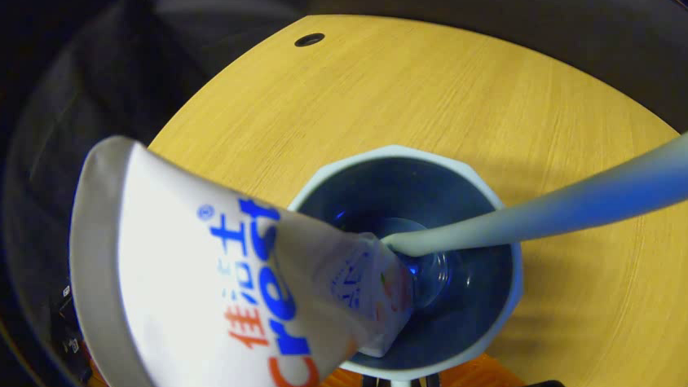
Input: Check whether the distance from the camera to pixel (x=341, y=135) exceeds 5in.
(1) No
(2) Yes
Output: (2)
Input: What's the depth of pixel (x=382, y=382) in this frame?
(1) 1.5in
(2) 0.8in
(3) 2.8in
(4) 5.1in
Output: (3)
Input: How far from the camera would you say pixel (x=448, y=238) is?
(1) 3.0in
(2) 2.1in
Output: (1)
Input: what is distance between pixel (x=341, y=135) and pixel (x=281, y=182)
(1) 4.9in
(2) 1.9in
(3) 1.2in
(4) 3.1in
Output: (4)
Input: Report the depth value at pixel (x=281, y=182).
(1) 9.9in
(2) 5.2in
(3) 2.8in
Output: (1)
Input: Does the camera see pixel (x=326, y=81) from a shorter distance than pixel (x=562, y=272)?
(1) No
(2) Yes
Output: (1)
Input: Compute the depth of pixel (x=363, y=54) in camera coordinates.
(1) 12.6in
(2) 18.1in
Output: (1)
